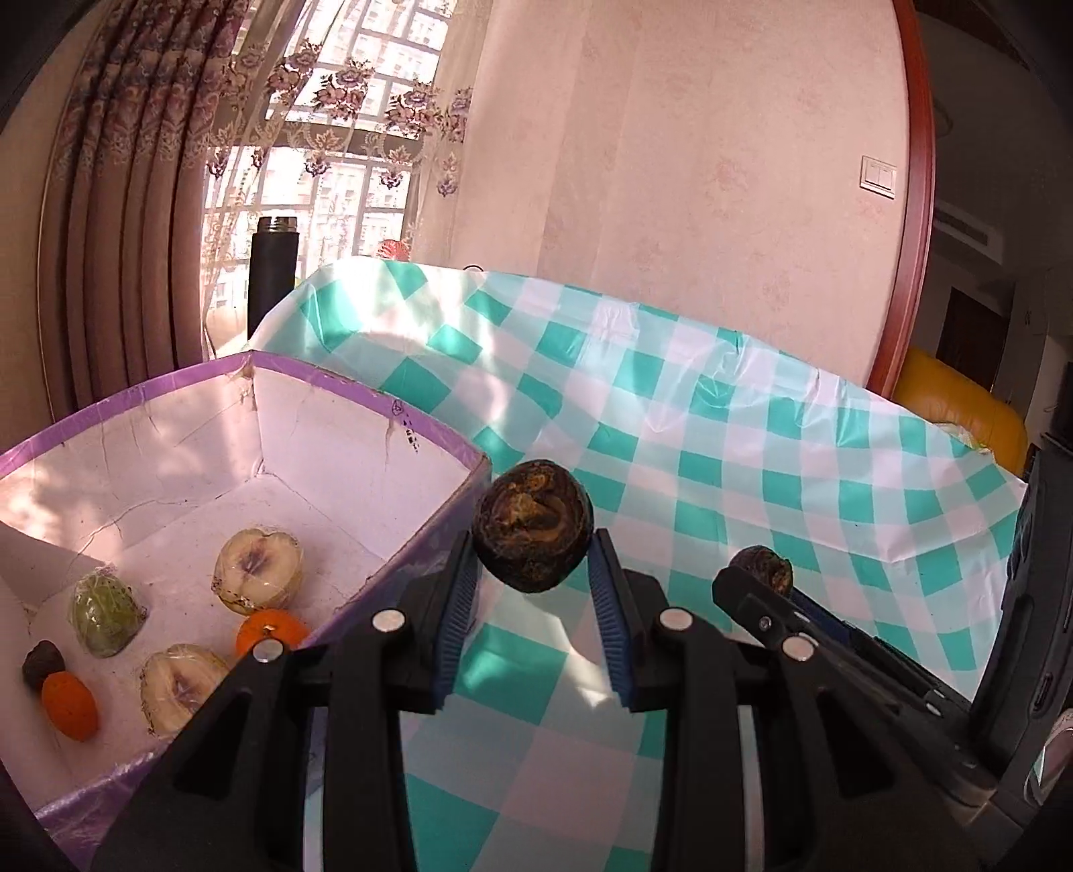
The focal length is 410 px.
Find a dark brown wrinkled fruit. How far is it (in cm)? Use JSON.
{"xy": [532, 528], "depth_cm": 10.7}
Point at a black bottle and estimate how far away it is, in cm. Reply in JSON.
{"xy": [271, 267], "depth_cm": 40.0}
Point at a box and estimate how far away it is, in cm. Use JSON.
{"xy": [377, 396], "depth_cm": 24.2}
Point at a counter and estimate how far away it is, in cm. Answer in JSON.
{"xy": [736, 428], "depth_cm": 51.1}
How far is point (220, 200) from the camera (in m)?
0.60
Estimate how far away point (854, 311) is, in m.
0.68
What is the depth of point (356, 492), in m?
0.27
